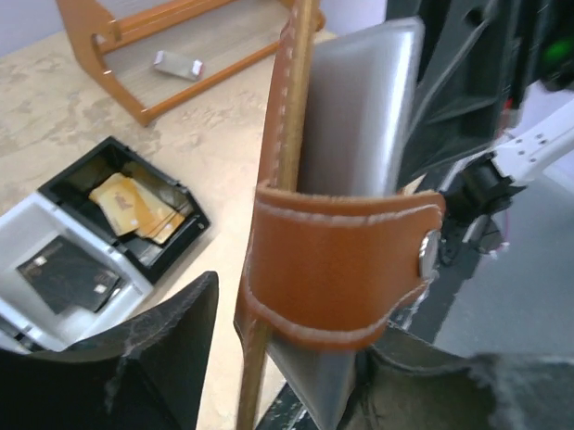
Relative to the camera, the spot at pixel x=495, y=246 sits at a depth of 0.652 m.
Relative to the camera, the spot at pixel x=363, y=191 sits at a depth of 0.091 m.
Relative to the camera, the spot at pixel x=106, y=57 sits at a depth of 0.664 m.
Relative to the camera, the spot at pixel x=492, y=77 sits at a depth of 0.172 m.
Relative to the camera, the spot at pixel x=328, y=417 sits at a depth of 0.091 m.
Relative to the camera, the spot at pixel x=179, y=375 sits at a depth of 0.093 m.
